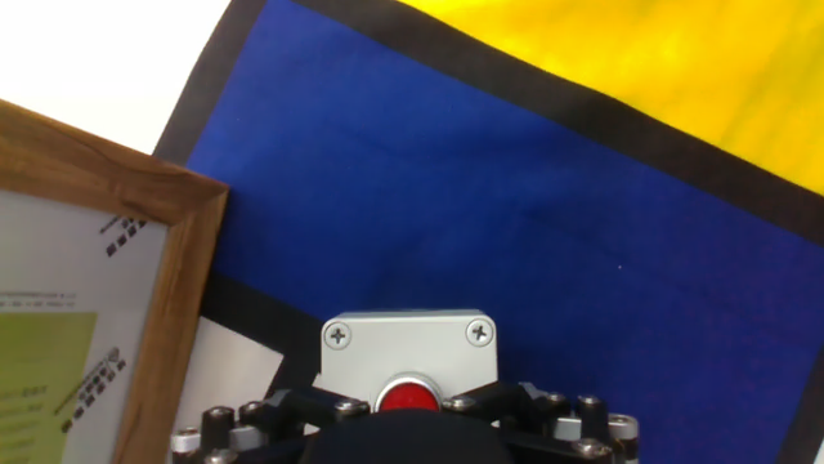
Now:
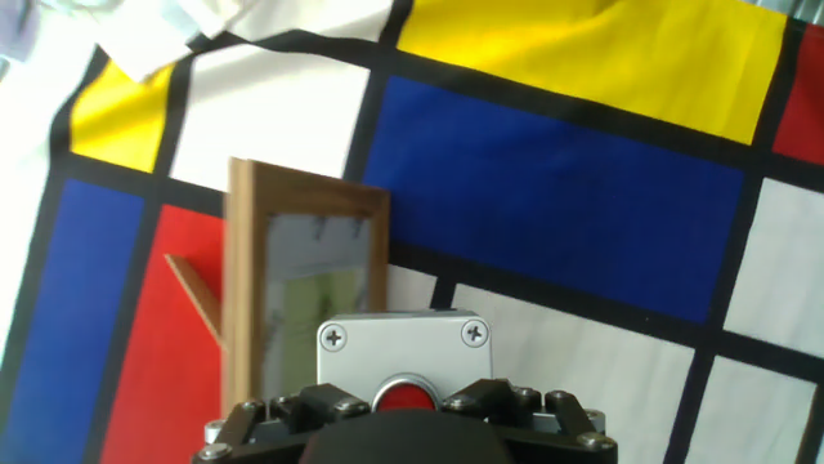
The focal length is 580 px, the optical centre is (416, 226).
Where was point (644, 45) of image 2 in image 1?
[708, 20]
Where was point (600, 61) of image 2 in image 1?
[631, 33]
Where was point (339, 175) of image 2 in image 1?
[147, 150]
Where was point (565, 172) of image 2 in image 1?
[544, 208]
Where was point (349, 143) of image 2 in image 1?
[180, 95]
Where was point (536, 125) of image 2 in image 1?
[506, 121]
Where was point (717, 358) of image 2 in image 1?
out of view
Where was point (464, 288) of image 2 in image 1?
hidden
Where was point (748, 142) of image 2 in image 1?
out of view
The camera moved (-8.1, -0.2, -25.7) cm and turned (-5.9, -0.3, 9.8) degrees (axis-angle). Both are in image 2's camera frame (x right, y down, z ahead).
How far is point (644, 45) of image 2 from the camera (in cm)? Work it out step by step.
In image 1: (708, 20)
Lens distortion: small
With the camera's turn undone = (708, 20) rotated by (5.9, 0.3, -9.8) degrees = (679, -101)
Disparity in y = -101 - 45 = -146 px
Pixels from centre = -101 - 226 = -327 px
Depth = (focal length * move down - pixels from centre * move ahead) / disparity = (580 * (-0.2) - (-327) * (-25.7)) / (-146) = (-116 - 8403.9) / (-146) = -8519.9 / (-146) = 58.4 cm
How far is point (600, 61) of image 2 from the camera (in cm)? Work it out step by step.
In image 1: (631, 33)
Lens distortion: small
With the camera's turn undone = (631, 33) rotated by (5.9, 0.3, -9.8) degrees = (601, -72)
Disparity in y = -72 - 61 = -133 px
Pixels from centre = -72 - 226 = -298 px
Depth = (focal length * move down - pixels from centre * move ahead) / disparity = (580 * (-0.2) - (-298) * (-25.7)) / (-133) = (-116 - 7658.6) / (-133) = -7774.6 / (-133) = 58.5 cm
